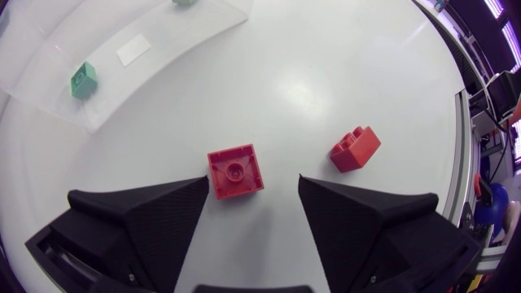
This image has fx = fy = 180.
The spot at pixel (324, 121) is 0.0 inches above the work surface.
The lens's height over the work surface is 5.7 inches.
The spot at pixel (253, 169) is 0.8 inches above the work surface.
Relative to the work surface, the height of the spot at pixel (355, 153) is 1.2 inches.
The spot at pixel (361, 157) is 1.2 inches above the work surface.
